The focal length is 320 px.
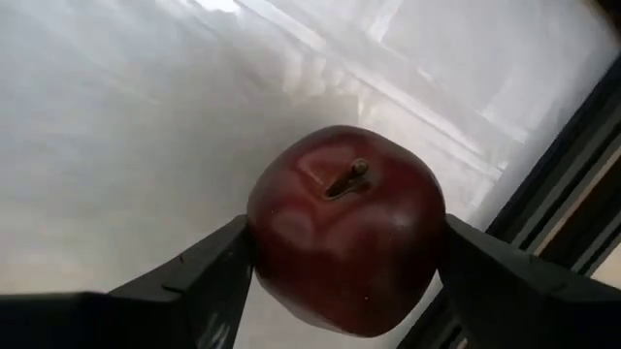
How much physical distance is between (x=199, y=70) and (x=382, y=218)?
0.106m

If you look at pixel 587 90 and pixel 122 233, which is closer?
pixel 122 233

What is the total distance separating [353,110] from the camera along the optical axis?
16.3cm

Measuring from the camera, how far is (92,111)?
0.135 m

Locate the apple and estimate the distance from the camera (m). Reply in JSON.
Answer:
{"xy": [346, 228], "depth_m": 0.083}

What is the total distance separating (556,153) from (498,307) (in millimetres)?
179

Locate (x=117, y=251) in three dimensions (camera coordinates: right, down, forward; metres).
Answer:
(-0.097, 0.038, 0.158)

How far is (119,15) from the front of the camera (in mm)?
126

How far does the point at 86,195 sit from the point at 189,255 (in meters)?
0.104

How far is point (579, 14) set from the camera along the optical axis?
6.89 inches

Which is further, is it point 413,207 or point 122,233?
point 122,233

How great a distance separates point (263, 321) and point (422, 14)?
0.638ft

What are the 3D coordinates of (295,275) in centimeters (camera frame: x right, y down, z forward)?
(-0.4, 2.8, 8.8)

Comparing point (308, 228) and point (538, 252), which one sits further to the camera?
point (538, 252)

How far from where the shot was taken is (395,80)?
0.162 meters

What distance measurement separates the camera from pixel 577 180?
204 millimetres

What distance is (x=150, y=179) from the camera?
0.150m

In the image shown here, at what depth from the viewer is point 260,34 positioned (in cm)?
14.1
